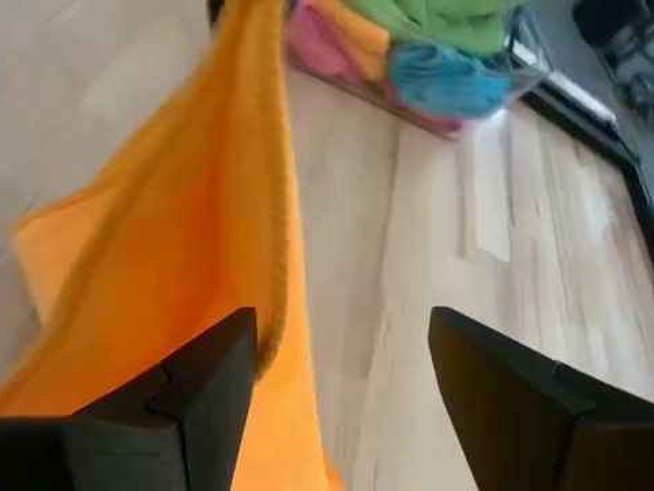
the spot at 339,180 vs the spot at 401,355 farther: The spot at 339,180
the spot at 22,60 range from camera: 26 cm
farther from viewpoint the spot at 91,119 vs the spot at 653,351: The spot at 653,351
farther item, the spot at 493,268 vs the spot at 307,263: The spot at 493,268
